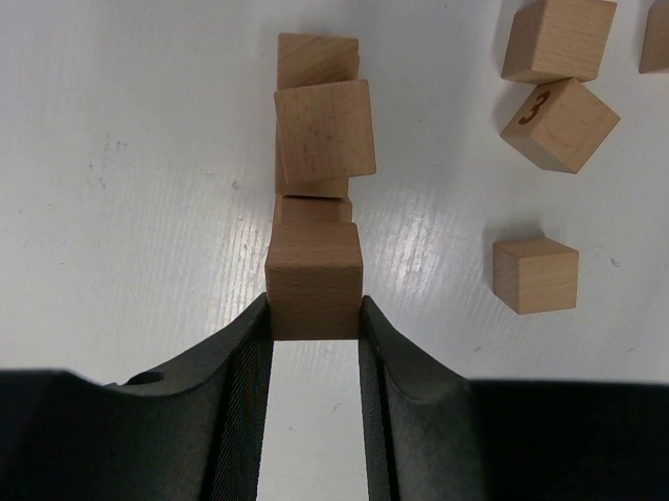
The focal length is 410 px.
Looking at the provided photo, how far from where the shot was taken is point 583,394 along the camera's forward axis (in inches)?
1.31

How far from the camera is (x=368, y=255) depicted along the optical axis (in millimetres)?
219

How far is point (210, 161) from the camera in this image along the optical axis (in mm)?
203

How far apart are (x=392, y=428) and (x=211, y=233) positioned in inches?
6.73

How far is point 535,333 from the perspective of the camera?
9.26 inches

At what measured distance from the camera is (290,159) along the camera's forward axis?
133mm

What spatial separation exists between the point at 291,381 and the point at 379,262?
0.087 metres

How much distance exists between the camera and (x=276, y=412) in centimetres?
24.3

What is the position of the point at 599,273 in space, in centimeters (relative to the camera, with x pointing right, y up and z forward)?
(14.9, -1.2, 22.7)

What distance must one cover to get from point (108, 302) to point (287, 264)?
0.473 ft

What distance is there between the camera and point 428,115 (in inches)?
7.90

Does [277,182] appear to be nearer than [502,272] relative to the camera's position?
Yes

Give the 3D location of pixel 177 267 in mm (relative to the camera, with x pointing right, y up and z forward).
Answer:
(-83, -8, 217)

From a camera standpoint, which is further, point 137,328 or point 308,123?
point 137,328

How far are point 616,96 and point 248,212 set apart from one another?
0.634ft

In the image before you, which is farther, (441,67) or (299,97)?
(441,67)

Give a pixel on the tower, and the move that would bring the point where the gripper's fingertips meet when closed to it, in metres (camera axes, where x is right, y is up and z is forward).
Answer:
[325, 129], offset (0.004, 0.057, -0.019)

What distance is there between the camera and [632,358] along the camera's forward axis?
0.242 meters
